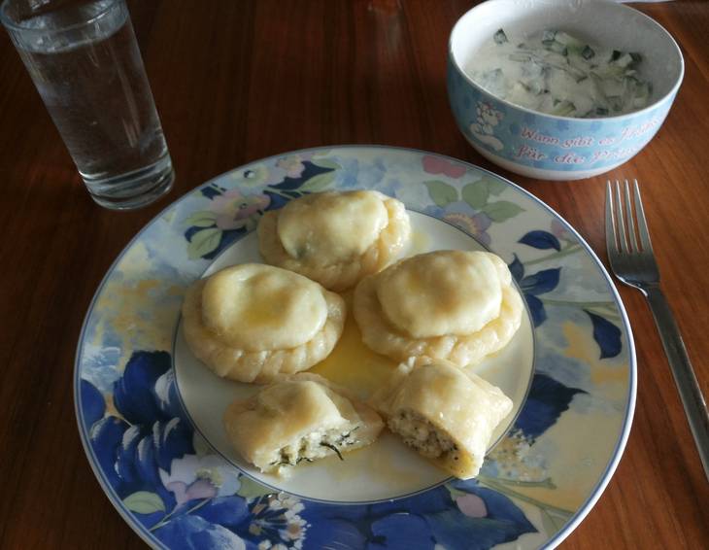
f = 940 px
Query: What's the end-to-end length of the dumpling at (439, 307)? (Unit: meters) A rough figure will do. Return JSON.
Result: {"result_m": 0.08}
